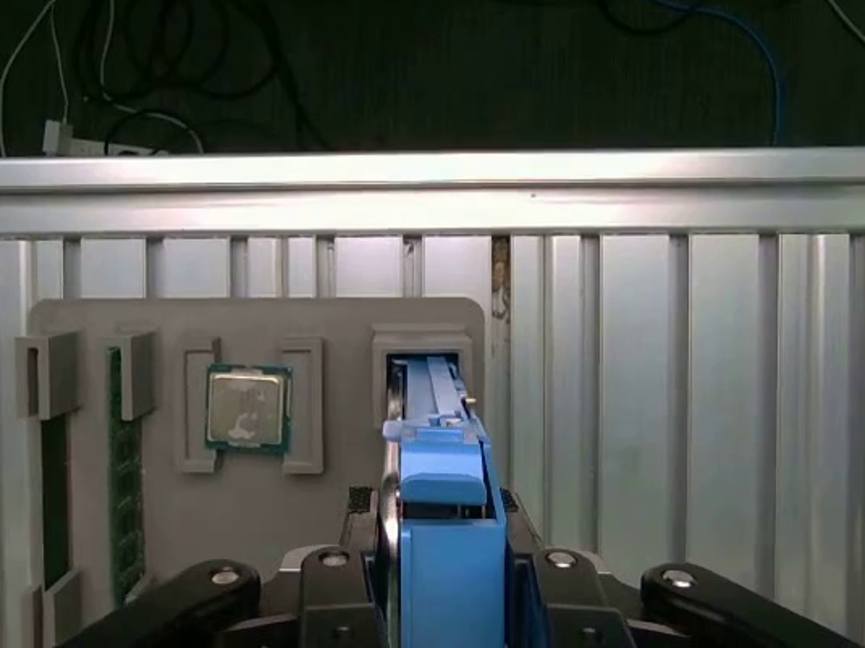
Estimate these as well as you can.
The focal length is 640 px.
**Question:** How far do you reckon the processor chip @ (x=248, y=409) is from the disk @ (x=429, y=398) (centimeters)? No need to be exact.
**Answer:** 12 centimeters

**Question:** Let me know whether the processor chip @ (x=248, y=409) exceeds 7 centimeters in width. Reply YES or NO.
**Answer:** NO

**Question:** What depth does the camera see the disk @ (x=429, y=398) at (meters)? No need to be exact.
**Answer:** 0.18 meters

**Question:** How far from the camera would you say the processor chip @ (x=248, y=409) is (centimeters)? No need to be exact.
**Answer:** 27 centimeters

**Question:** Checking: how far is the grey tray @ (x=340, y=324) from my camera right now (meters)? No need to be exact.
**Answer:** 0.28 meters

